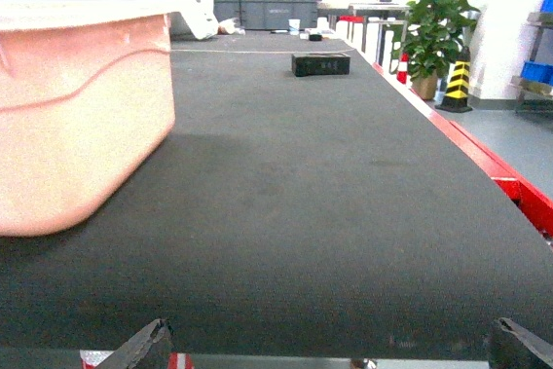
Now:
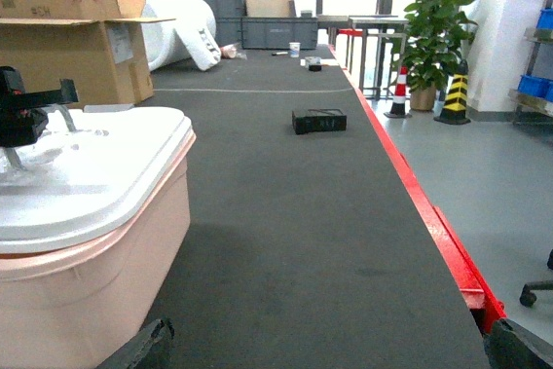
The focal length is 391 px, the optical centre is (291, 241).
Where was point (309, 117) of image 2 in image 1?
[310, 57]
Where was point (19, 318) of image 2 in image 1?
out of view
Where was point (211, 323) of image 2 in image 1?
[193, 201]
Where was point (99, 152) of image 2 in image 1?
out of view
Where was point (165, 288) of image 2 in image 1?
[140, 175]
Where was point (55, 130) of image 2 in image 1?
out of view
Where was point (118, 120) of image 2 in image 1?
out of view
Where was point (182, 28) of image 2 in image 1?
out of view
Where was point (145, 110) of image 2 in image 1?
out of view
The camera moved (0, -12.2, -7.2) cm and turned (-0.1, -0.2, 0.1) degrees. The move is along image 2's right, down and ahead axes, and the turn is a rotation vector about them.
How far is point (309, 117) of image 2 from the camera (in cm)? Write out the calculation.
Match in image 1: (310, 57)
Lens distortion: small
With the camera's turn undone = (310, 57) rotated by (0.1, 0.2, -0.1) degrees = (311, 56)
Disparity in y = 56 - 117 = -61 px
Pixels from centre = 56 - 241 = -185 px
Depth = (focal length * move down - pixels from centre * move ahead) / disparity = (391 * (-12.2) - (-185) * (-7.2)) / (-61) = (-4770.2 - 1332) / (-61) = -6102.2 / (-61) = 100.0 cm
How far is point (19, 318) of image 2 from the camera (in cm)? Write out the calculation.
Match in image 1: out of view, so can't triangulate
Depth: about 29.0 cm
